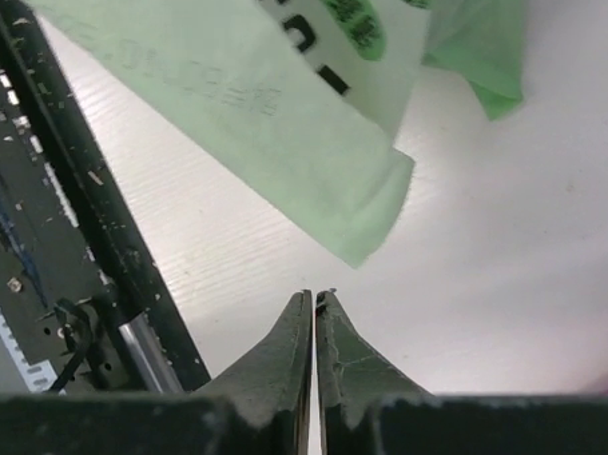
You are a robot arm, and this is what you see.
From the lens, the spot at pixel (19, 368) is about 0.426 meters away.
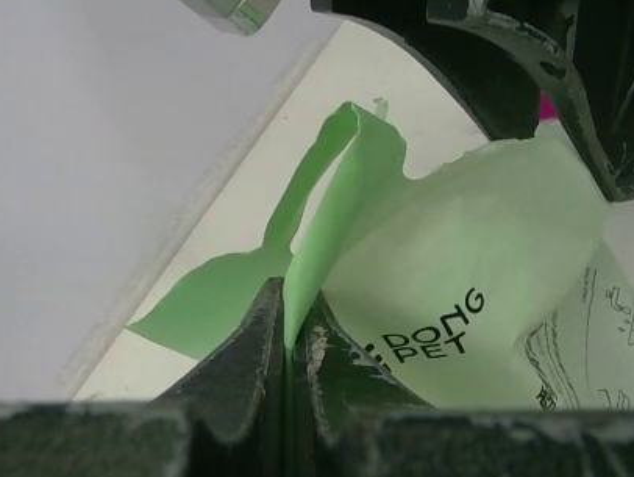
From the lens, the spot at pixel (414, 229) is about 0.136 meters away.
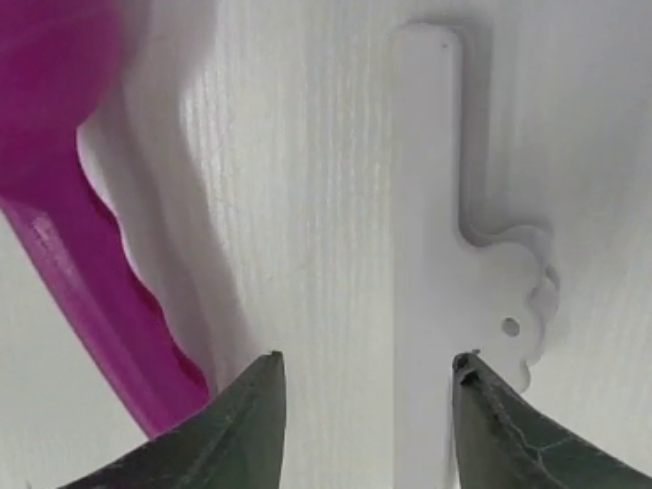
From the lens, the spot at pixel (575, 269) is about 0.193 meters away.
